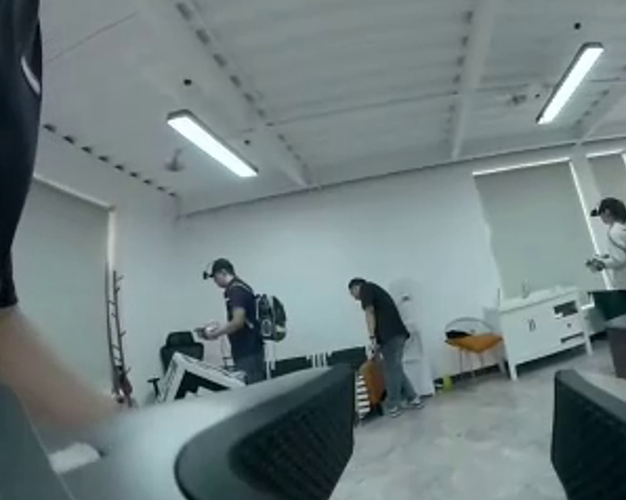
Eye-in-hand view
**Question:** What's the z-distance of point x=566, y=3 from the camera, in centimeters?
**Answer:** about 131cm

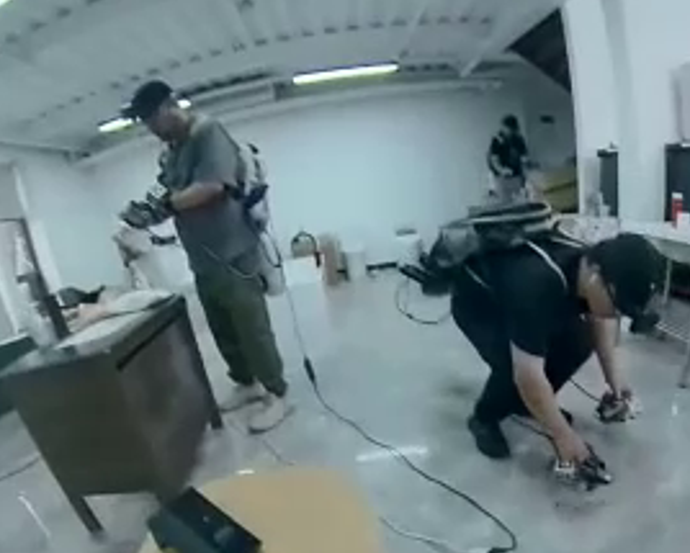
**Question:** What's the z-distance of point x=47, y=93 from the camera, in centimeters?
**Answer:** about 339cm

